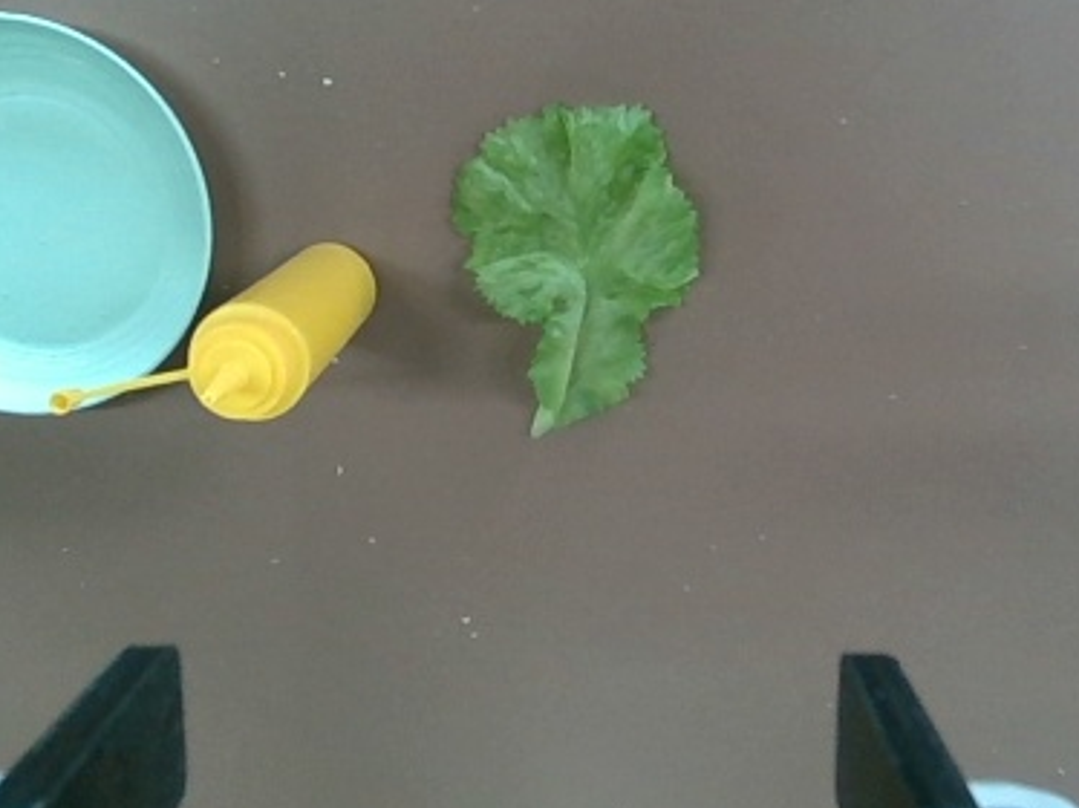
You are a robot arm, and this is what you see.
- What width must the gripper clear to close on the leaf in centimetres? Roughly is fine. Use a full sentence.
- From the image, the width of the leaf is estimated at 11 cm.
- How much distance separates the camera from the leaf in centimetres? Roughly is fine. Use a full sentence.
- Looking through the camera, the leaf is about 55 cm away.
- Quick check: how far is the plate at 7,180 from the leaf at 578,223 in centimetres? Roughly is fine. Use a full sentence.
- Taking depth into account, the plate at 7,180 and the leaf at 578,223 are 29 cm apart.
